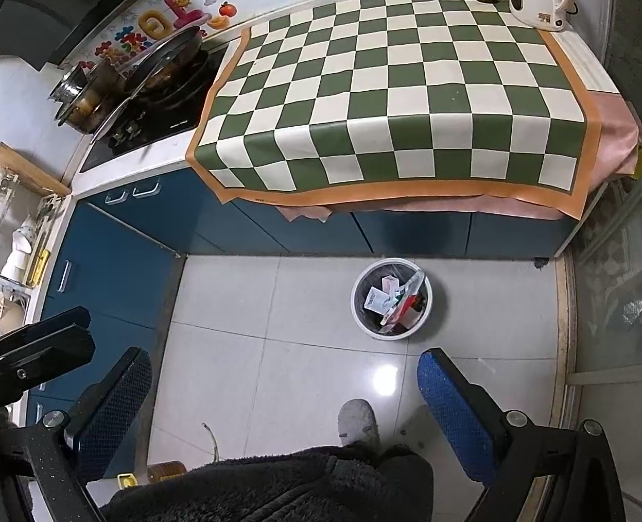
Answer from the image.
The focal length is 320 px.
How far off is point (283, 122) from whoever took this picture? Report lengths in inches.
23.5

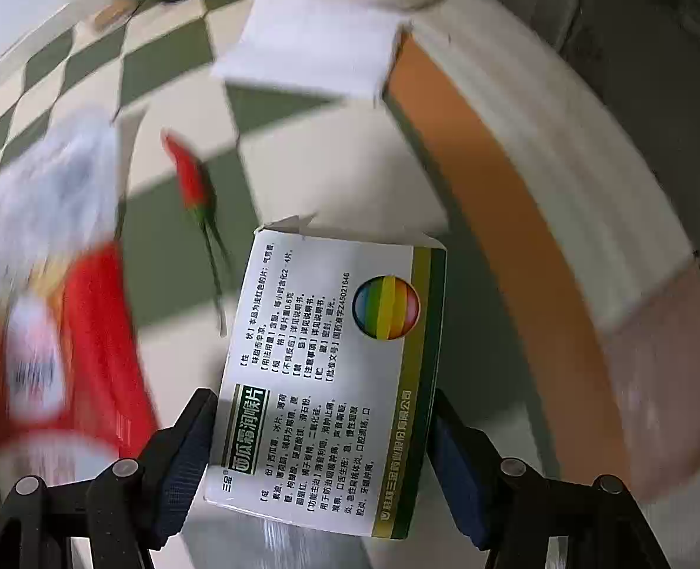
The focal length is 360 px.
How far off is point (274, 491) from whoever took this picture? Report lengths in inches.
3.6

